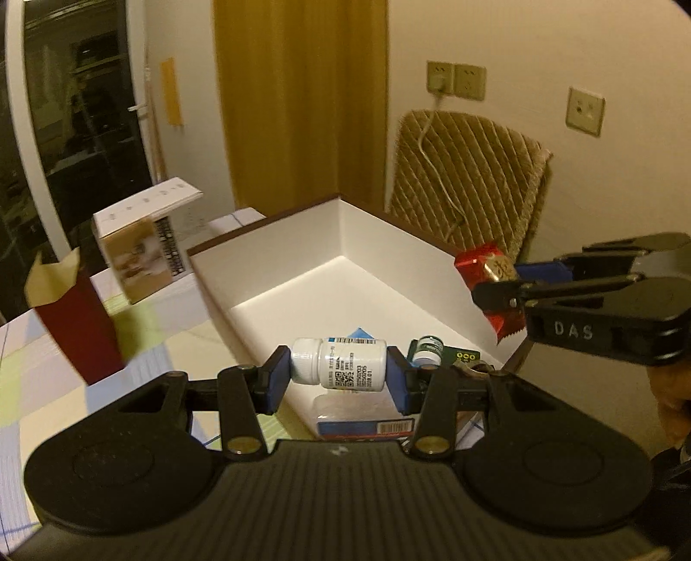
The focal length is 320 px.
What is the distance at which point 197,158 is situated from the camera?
0.804 metres

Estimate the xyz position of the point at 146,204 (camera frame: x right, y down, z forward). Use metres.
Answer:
(-0.314, -0.114, 0.452)

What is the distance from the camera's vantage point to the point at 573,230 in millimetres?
600

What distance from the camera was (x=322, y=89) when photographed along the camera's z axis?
2.294 feet

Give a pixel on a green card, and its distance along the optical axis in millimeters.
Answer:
(464, 355), 357 millimeters

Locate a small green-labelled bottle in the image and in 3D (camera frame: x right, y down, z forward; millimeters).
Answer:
(427, 347), at (98, 81, 341)

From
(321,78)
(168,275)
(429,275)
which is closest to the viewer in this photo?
(429,275)

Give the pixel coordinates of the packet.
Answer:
(480,261)

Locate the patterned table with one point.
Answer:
[64, 388]

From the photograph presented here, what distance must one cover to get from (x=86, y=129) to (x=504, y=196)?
72.34 inches

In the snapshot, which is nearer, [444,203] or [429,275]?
[429,275]

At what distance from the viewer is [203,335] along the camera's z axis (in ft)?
1.337

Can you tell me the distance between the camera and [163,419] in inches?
2.57

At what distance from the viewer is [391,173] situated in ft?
3.164

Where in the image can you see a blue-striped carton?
[367, 424]

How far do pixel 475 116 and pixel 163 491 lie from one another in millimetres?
809

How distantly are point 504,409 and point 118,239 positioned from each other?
50.0 centimetres

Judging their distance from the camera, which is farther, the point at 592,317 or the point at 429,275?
the point at 429,275

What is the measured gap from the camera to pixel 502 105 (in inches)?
23.93

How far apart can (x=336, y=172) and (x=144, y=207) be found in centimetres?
54.6

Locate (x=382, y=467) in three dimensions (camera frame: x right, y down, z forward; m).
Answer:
(0.009, 0.038, 0.054)

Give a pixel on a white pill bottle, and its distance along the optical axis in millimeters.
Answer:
[339,364], 137 millimeters

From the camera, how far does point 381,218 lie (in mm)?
428
